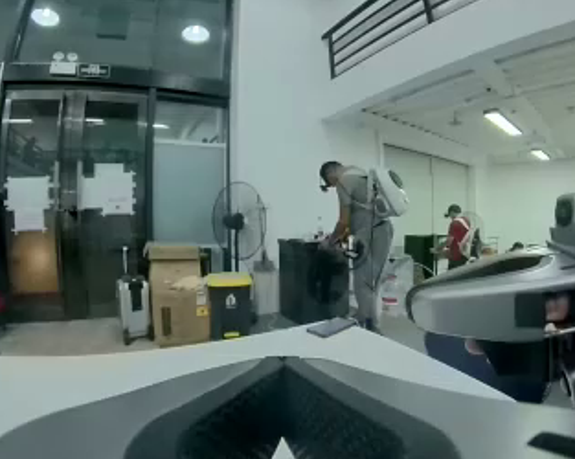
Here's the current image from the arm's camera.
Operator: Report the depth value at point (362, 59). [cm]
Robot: 297.4 centimeters.
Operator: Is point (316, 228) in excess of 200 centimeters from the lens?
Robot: Yes
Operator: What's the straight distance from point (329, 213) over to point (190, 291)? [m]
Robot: Close to 2.037 meters.
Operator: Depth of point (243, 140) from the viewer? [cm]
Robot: Somewhere near 300.5 centimeters.
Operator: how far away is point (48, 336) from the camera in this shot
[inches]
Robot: About 77.9 inches.
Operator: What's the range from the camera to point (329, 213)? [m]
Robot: 3.554 meters or so.
